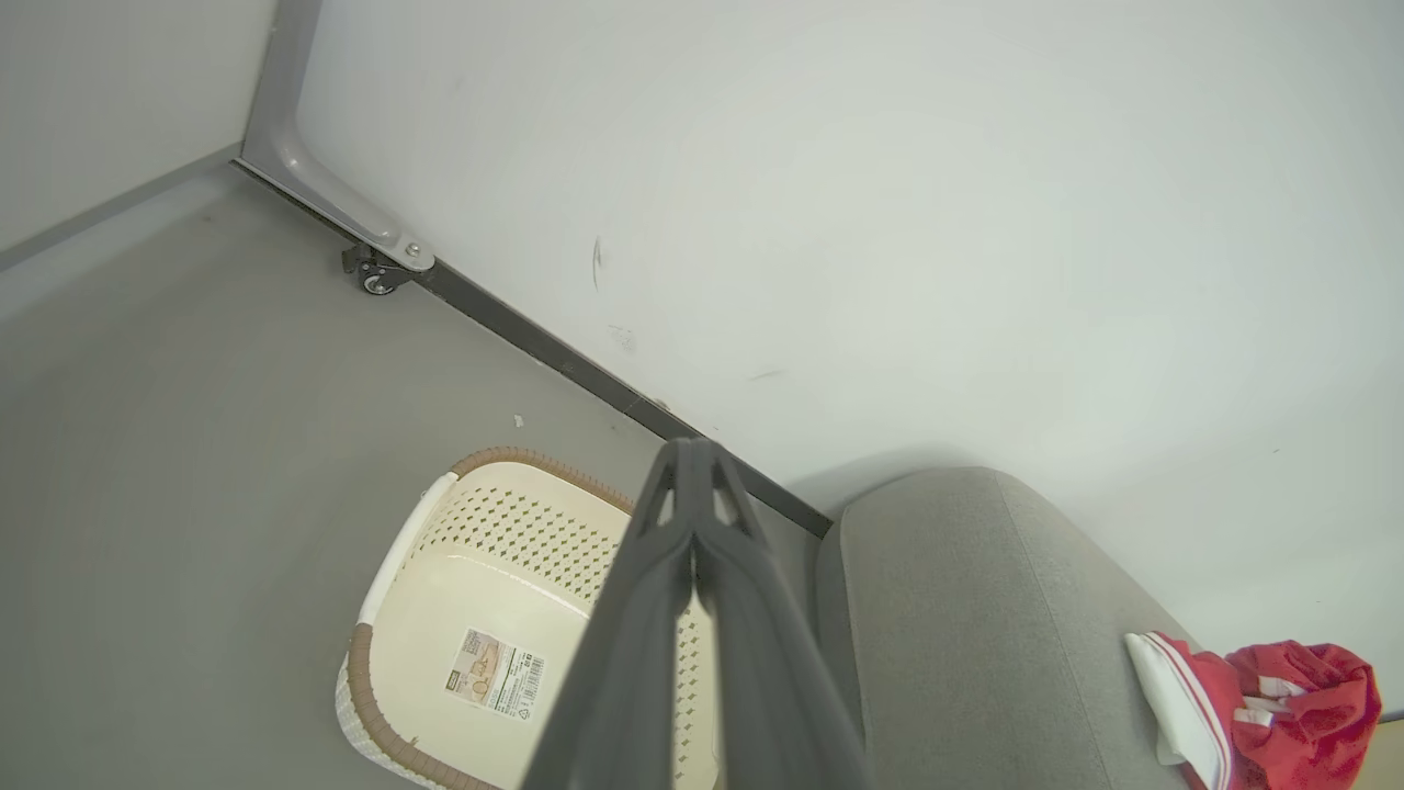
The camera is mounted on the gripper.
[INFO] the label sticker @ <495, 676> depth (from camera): 46.6 centimetres
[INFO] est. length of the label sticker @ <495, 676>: 7.9 centimetres
